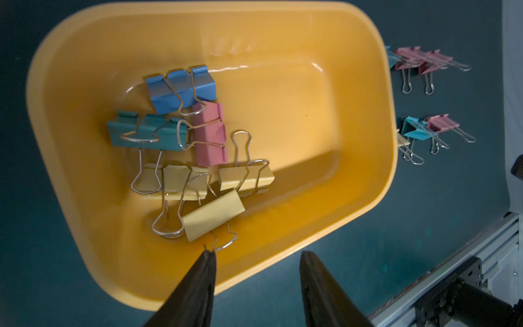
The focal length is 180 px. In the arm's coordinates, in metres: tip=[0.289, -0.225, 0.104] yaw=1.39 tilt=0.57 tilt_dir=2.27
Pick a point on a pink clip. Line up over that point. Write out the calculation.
Pink clip: pixel (211, 154)
Where the gripper would land: (230, 219)
Gap right in the picture ≈ -0.014 m
Gap up in the picture ≈ 0.051 m
Picture right, in the arm's axes = (cos(yaw), sin(yaw)) = (cos(1.39), sin(1.39)) = (0.180, 0.984)
Picture up, in the arm's axes = (-sin(yaw), cos(yaw)) = (-0.984, 0.180)
Move = gap right × picture right + gap up × picture up = -0.014 × (0.180, 0.984) + 0.051 × (-0.984, 0.180) = (-0.053, -0.005) m
Target = tip + move = (0.289, -0.225) + (-0.053, -0.005) = (0.236, -0.230) m
Length of the move = √((-0.053)² + (-0.005)²) = 0.053 m
Lined up before the move (within 0.02 m)? 0.053 ≥ 0.02, so no
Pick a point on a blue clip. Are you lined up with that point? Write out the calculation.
Blue clip: pixel (164, 87)
Where the gripper would land: (230, 219)
Gap right in the picture ≈ -0.049 m
Gap up in the picture ≈ 0.101 m
Picture right, in the arm's axes = (cos(yaw), sin(yaw)) = (cos(1.39), sin(1.39)) = (0.180, 0.984)
Picture up, in the arm's axes = (-sin(yaw), cos(yaw)) = (-0.984, 0.180)
Move = gap right × picture right + gap up × picture up = -0.049 × (0.180, 0.984) + 0.101 × (-0.984, 0.180) = (-0.108, -0.030) m
Target = tip + move = (0.289, -0.225) + (-0.108, -0.030) = (0.181, -0.255) m
Length of the move = √((-0.108)² + (-0.030)²) = 0.112 m
Lined up (within 0.02 m)? 0.112 ≥ 0.02, so no
